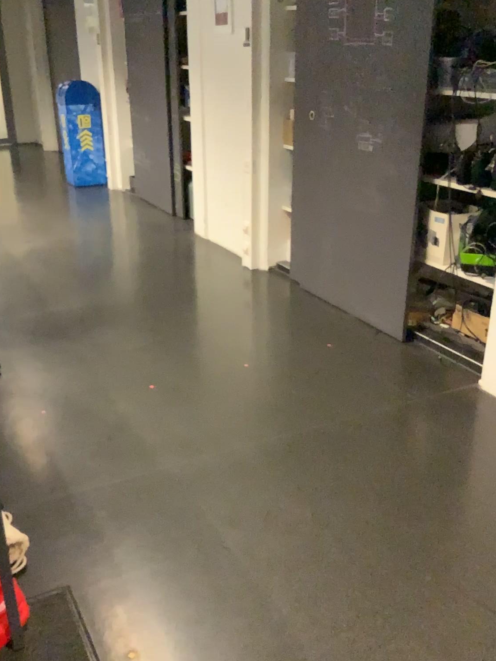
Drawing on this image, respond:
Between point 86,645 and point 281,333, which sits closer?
point 86,645

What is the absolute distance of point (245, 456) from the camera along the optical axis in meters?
2.71

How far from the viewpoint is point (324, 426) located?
292cm

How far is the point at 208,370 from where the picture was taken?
3.42m

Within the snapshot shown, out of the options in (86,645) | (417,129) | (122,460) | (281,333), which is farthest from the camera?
(281,333)

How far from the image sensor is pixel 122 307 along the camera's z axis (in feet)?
13.9

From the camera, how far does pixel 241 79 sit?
4.60 meters

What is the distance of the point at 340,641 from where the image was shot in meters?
1.86

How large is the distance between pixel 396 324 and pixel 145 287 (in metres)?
1.68

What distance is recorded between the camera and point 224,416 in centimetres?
300

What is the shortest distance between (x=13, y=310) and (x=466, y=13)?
2.94 metres

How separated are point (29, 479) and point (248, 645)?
110 cm

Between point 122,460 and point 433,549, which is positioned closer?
point 433,549

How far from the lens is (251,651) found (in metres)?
1.82

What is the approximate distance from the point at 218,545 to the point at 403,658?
66cm

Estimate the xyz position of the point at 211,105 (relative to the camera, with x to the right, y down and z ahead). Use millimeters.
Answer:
(-254, -1573, 4980)

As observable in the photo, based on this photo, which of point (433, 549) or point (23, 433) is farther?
point (23, 433)

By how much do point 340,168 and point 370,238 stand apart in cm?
44

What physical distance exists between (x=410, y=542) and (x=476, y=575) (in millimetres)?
223

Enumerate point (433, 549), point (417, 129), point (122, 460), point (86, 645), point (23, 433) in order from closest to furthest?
point (86, 645), point (433, 549), point (122, 460), point (23, 433), point (417, 129)

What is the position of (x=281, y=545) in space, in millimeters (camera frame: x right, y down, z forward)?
(104, 677, 2219)

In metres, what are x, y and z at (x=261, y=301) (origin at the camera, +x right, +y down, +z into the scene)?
(0.08, -0.18, 4.33)

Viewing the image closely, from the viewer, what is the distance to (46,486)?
2.51 m
